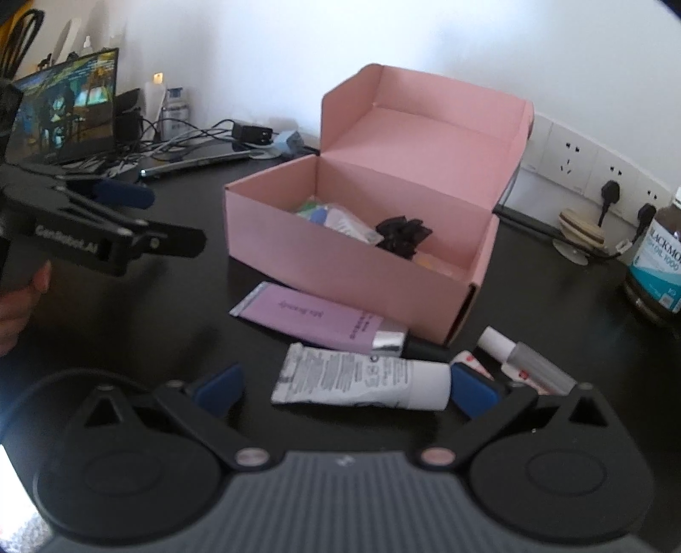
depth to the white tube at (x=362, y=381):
14.8 cm
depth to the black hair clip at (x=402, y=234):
23.1 cm
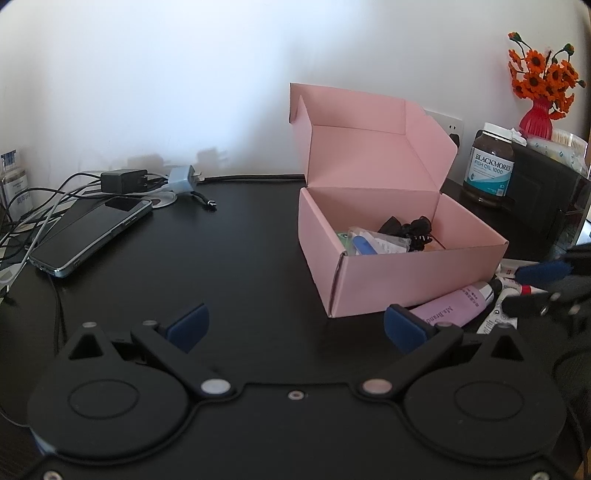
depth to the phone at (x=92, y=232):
24.5 cm
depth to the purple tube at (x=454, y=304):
19.6 cm
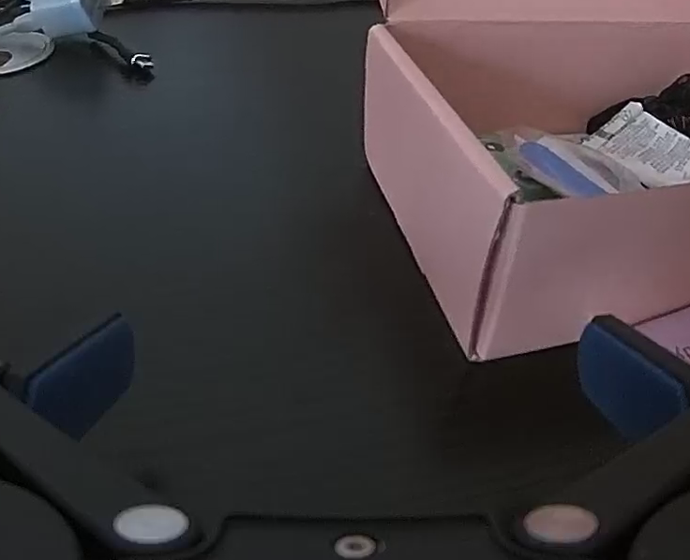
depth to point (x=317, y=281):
22.4 cm
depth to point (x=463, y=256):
19.4 cm
